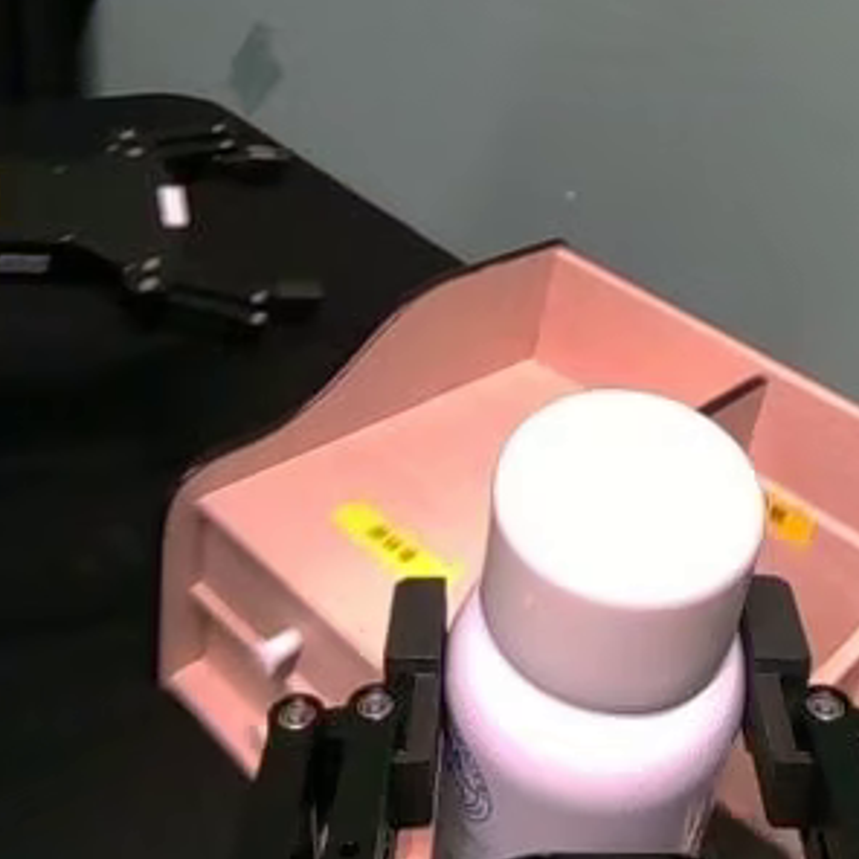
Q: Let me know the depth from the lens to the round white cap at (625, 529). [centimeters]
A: Approx. 13.3cm
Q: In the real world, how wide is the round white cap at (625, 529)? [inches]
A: Approx. 1.2in
